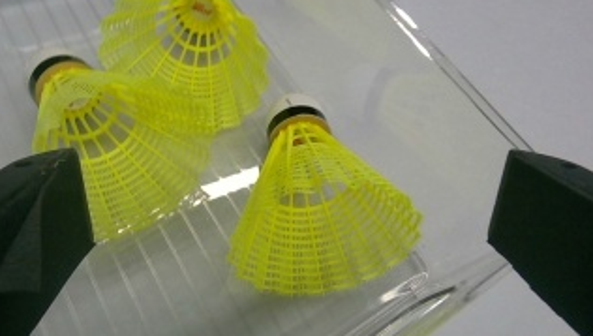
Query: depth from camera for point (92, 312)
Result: about 0.142 m
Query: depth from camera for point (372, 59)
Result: about 0.236 m
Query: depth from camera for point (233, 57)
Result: about 0.184 m
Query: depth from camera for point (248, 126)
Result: about 0.197 m
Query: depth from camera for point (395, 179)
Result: about 0.200 m
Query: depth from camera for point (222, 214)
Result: about 0.172 m
